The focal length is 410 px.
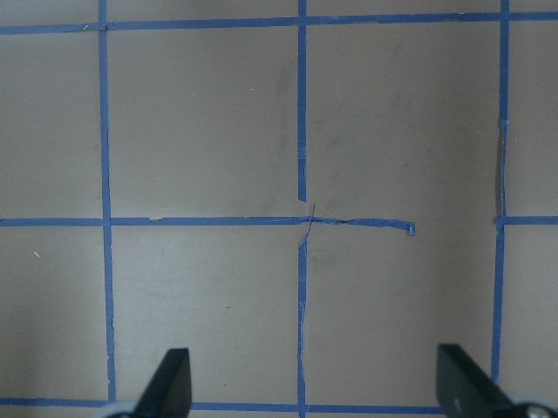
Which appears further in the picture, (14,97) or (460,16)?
(14,97)

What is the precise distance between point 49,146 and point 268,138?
0.275 metres

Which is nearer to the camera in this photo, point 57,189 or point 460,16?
point 460,16

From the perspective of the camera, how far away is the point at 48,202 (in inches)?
20.03

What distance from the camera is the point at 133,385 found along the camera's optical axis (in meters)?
0.521

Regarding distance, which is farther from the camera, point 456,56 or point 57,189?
point 57,189

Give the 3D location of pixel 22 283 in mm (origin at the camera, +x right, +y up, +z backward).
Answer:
(-331, -94, -518)

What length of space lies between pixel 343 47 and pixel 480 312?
361mm

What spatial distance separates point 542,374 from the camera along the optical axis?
49.6 centimetres

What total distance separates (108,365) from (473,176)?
0.514 meters

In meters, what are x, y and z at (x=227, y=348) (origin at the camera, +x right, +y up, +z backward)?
(-0.066, -0.175, -0.512)

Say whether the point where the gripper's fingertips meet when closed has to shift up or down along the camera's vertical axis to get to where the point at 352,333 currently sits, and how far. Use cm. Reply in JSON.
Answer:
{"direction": "down", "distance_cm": 9.6}

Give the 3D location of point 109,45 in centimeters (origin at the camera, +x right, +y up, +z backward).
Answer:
(-20.8, 20.1, -49.2)

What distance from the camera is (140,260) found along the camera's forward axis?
1.669ft

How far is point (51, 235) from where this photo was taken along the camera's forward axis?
0.512 metres

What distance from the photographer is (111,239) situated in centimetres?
50.8

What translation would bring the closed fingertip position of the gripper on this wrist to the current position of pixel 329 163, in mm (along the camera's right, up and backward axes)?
(47, 115, -329)

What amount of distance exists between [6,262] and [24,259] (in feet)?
0.083

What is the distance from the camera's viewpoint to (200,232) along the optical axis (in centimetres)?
50.3

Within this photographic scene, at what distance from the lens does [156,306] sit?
0.512m

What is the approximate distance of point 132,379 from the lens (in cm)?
52.0

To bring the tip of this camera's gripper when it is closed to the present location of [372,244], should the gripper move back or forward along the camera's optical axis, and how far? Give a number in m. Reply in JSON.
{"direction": "forward", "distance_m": 0.334}

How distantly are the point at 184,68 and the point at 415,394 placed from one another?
494 millimetres

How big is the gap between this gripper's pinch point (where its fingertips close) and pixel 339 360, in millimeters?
374

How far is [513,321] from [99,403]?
1.747 feet
